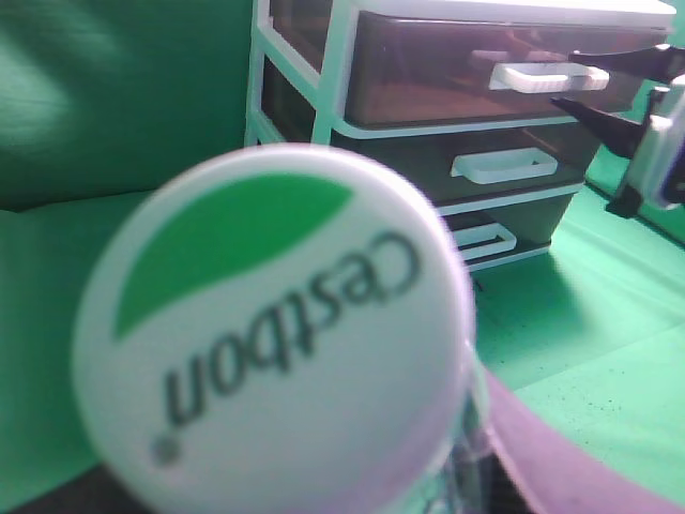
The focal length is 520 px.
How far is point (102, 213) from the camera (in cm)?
56.8
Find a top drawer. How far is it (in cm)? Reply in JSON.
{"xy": [428, 65], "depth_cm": 39.3}
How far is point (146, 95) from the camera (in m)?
0.553
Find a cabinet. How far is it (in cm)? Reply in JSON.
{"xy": [331, 80], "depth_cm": 39.9}
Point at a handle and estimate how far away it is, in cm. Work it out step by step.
Position in the image: (548, 76)
Edge pixels: (489, 79), (609, 77)
Span in pixels = √((609 − 489)² + (79 − 77)²) = 120 px
Actual span ≈ 10.4 cm
Depth = focal length × actual span ÷ span in pixels = 520 × 10.4 ÷ 120 = 45.1 cm
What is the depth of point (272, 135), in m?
0.542
